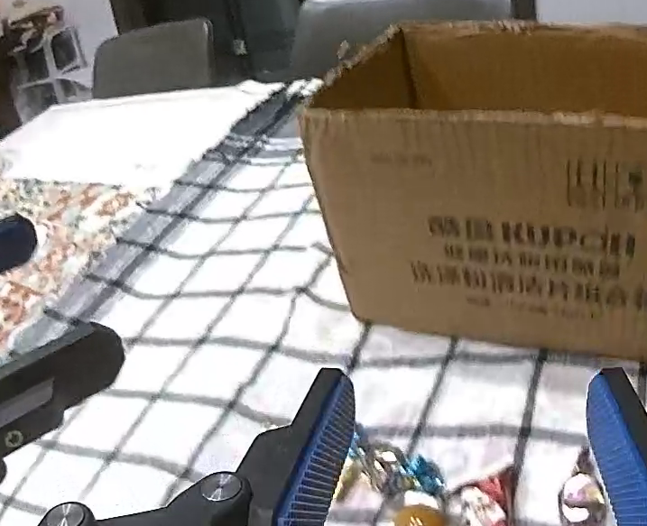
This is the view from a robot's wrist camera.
**Question:** Which one is closer up, the spot at <592, 96> or the cardboard box at <542, 206>? Answer in JSON.
**Answer:** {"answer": "cardboard box at <542, 206>"}

**Question:** The spot at <269, 10> vs the spot at <221, 466>: is the first one nearer the camera? Answer in JSON.
**Answer:** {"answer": false}

**Question:** Please tell me the depth of the spot at <599, 84> as seen from the camera. Measure in centimetres. Answer in JSON.
**Answer:** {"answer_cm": 31.4}

**Question:** Please estimate how far the cardboard box at <542, 206> lies from the spot at <346, 494>. Measure in centimetres. Answer in JSON.
**Answer:** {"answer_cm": 17.2}

**Question:** For this image, determine the depth of the spot at <346, 494>. Measure in centimetres. Answer in JSON.
**Answer:** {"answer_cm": 26.7}

**Question:** Please tell me the depth of the spot at <532, 45> as seen from the camera. Measure in centimetres. Answer in JSON.
**Answer:** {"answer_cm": 32.2}

**Question:** Estimate depth: the spot at <426, 105>. Measure in centimetres. Answer in JSON.
**Answer:** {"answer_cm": 39.1}

**Question:** Determine the distance from the spot at <269, 10> to the spot at <532, 45>. Measure in centimetres. Answer in JSON.
**Answer:** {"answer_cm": 163.5}

